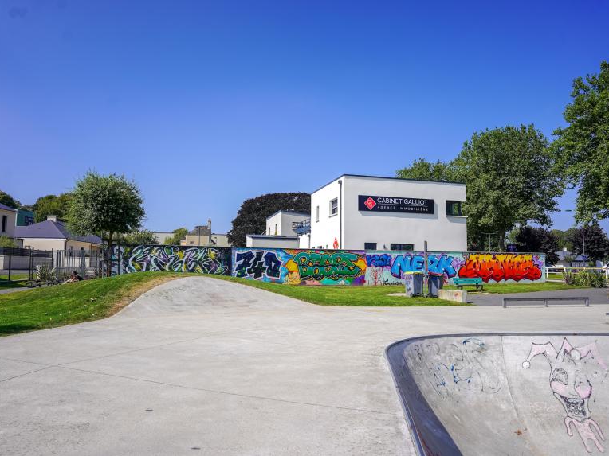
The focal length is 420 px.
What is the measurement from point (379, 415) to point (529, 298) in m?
15.8

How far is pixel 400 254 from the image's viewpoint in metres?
30.9

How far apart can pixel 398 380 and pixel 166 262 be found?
23.5 m

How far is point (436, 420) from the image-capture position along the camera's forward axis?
5.79 metres

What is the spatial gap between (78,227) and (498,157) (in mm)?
45260

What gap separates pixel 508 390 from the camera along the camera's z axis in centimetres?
805

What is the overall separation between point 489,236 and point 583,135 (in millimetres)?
25380

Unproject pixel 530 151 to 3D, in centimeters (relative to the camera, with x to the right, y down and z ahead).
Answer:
(2692, -911, 4951)

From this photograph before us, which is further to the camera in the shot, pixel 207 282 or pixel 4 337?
pixel 207 282

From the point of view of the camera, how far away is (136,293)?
1553 cm

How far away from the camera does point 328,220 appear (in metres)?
35.4

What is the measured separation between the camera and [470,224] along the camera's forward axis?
50938 millimetres

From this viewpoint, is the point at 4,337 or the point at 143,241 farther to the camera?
the point at 143,241

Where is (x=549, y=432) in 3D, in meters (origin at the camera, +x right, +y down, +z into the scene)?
(4.52, 3.78, 7.66)

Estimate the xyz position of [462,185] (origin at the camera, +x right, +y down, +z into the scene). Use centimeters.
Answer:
(1372, -373, 3614)

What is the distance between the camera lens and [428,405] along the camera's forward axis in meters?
6.16

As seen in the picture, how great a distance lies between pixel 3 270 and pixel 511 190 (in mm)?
55257

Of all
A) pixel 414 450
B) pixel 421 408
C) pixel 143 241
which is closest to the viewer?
pixel 414 450

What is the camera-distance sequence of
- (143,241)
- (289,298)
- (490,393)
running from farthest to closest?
(143,241)
(289,298)
(490,393)

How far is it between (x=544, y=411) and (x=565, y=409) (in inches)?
20.3

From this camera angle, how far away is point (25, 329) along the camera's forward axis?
33.8 feet

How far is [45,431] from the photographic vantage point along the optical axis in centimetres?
399
